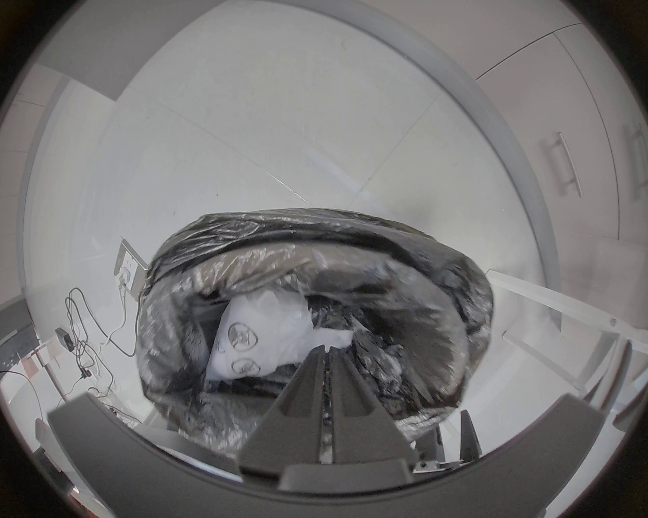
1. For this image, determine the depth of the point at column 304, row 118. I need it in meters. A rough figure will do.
0.27 m
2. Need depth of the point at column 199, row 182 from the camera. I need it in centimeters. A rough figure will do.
27 cm
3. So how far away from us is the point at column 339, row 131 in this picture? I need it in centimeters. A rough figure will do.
28 cm
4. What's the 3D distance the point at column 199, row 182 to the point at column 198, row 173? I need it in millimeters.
19 mm
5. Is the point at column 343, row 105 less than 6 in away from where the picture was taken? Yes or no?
no
